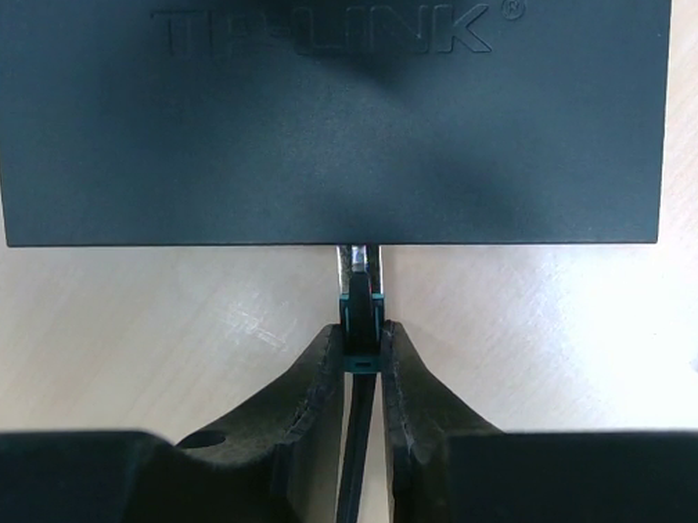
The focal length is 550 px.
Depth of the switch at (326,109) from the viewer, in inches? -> 4.8 in.
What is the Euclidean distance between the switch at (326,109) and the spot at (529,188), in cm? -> 4.9 cm.
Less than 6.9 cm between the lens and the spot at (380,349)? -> No.
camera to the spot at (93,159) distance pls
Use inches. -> 5.1 in.
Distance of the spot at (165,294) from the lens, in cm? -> 15.8 cm.
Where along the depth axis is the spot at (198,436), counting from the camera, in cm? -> 7.7 cm.
